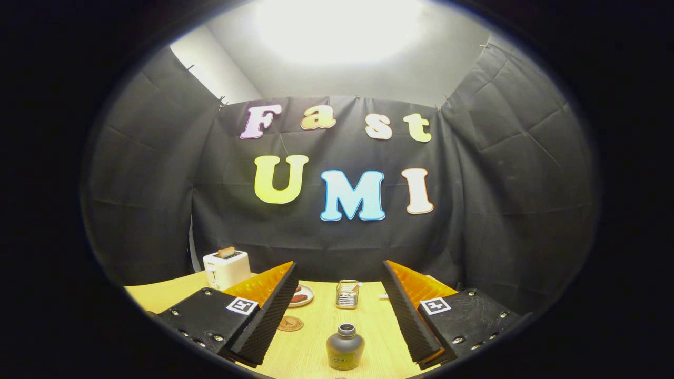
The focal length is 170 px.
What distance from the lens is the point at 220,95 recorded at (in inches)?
47.49

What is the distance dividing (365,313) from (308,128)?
111.3 cm

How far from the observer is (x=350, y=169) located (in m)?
0.91

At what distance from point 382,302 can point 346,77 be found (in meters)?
2.56

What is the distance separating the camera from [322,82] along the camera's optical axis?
187.0 centimetres

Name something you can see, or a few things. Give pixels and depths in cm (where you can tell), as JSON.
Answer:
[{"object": "small plate", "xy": [301, 296], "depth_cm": 51.4}, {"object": "wooden table", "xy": [316, 327]}, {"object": "white toaster", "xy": [226, 268], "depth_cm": 46.0}, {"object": "clear glass cup", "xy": [347, 293]}, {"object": "small dark bottle", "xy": [345, 347]}, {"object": "round brown coaster", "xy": [290, 323]}]

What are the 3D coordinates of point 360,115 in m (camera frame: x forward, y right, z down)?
(1.005, 0.127, -0.606)

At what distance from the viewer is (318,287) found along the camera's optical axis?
2.079ft

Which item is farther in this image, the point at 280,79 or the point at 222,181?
the point at 280,79

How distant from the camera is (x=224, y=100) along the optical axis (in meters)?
1.16

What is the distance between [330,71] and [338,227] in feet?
7.37

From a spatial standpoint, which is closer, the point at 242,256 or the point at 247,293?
the point at 247,293

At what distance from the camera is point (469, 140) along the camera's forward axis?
0.72m

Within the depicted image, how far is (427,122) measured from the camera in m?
0.99

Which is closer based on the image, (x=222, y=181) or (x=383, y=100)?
(x=222, y=181)

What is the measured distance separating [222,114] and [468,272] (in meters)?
2.11

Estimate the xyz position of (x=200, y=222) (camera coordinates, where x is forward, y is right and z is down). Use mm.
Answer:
(848, -937, 197)

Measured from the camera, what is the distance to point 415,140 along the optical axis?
3.093ft
